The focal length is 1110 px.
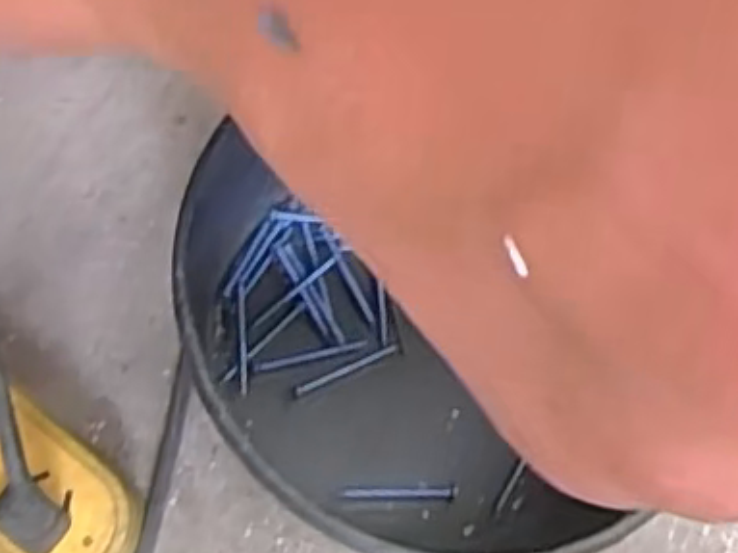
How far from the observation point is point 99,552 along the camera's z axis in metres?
0.390

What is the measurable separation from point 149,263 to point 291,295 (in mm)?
61

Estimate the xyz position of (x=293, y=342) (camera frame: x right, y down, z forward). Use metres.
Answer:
(-0.031, 0.026, 0.445)

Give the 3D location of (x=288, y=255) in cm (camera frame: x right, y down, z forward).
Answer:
(-3.4, -0.9, 45.4)

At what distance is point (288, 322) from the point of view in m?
0.448

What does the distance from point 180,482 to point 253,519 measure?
32 mm

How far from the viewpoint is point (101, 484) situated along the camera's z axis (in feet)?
1.301

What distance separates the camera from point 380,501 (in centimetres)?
43.3

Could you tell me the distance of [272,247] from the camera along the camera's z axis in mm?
454

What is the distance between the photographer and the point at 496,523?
0.438 meters

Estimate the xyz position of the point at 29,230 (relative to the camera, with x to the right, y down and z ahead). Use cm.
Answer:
(-14.2, -1.9, 45.2)

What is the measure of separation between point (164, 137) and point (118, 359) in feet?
0.321

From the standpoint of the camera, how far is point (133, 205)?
458mm

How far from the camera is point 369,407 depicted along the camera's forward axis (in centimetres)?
44.4

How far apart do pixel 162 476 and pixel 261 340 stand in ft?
0.217

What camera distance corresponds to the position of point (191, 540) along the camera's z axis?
0.425m

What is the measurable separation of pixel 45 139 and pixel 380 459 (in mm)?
194
